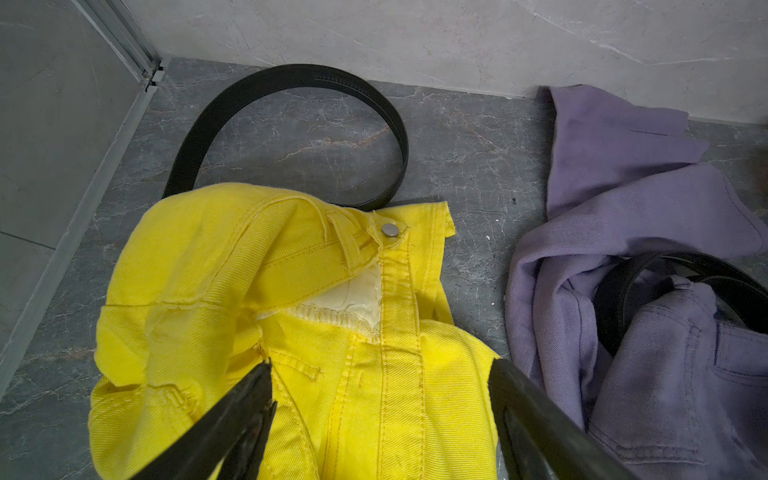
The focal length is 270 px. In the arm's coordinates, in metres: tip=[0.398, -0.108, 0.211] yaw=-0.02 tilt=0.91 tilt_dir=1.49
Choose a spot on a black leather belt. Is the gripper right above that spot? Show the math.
Black leather belt: pixel (284, 77)
Going straight down, the gripper lands at: (370, 371)
Offset right in the image: about -0.129 m
Offset up in the image: about 0.350 m
Image right, in the arm's axes = (cos(yaw), sin(yaw)) = (cos(-0.02), sin(-0.02)) = (1.000, -0.020)
Image up, in the arm's axes = (-sin(yaw), cos(yaw)) = (0.020, 1.000)
Move = offset right * image right + offset up * image up = -0.129 * (1.000, -0.020) + 0.350 * (0.020, 1.000) = (-0.122, 0.353) m
Target = tip + move = (0.398, -0.108) + (-0.122, 0.353) = (0.276, 0.245) m
Length of the move = sqrt((-0.122)^2 + 0.353^2) = 0.373 m
Lined up (within 0.02 m)? 0.373 >= 0.02, so no
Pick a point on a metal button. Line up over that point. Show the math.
Metal button: pixel (390, 231)
Going straight down, the gripper lands at: (370, 371)
Offset right in the image: about 0.016 m
Offset up in the image: about 0.110 m
Image right, in the arm's axes = (cos(yaw), sin(yaw)) = (cos(-0.02), sin(-0.02)) = (1.000, -0.020)
Image up, in the arm's axes = (-sin(yaw), cos(yaw)) = (0.020, 1.000)
Move = offset right * image right + offset up * image up = 0.016 * (1.000, -0.020) + 0.110 * (0.020, 1.000) = (0.018, 0.110) m
Target = tip + move = (0.398, -0.108) + (0.018, 0.110) = (0.416, 0.002) m
Length of the move = sqrt(0.018^2 + 0.110^2) = 0.111 m
Lined up already (within 0.02 m)? 0.111 >= 0.02, so no
